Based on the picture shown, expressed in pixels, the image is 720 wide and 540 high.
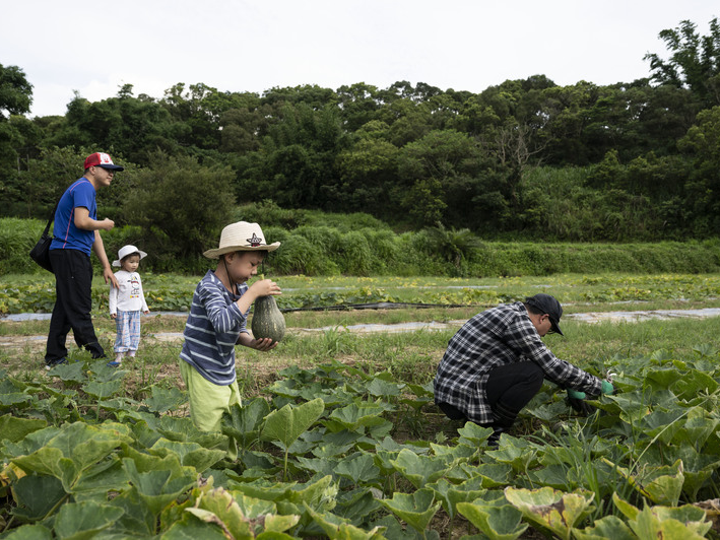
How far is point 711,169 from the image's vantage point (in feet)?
83.9

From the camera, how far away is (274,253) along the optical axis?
17.8 meters

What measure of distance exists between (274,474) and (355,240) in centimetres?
1672

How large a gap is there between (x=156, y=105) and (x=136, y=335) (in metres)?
34.1

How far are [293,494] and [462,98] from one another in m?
45.2

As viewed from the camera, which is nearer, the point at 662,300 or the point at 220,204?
the point at 662,300

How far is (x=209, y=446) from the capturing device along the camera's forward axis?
5.56 feet

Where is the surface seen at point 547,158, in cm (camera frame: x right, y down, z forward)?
(1224, -726, 3389)

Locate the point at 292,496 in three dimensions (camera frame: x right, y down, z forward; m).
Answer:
(-0.16, 0.55, 1.23)

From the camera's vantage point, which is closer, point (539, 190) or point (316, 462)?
point (316, 462)

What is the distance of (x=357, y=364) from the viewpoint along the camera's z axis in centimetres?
377

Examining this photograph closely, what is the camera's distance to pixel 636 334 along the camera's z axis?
533 centimetres

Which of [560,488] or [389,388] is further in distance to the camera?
[389,388]

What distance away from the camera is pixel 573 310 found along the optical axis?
856 centimetres

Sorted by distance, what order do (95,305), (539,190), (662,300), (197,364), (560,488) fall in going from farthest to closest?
(539,190) > (662,300) > (95,305) > (197,364) > (560,488)

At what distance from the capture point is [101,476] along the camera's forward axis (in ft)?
3.97

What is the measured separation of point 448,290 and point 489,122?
24.3 meters

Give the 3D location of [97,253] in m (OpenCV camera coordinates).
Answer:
(-2.17, -0.14, 4.17)

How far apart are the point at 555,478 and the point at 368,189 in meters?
29.8

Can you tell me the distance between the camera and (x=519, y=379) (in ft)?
8.99

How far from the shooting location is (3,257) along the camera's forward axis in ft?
45.7

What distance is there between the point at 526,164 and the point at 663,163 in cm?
702

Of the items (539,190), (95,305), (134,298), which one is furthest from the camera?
(539,190)
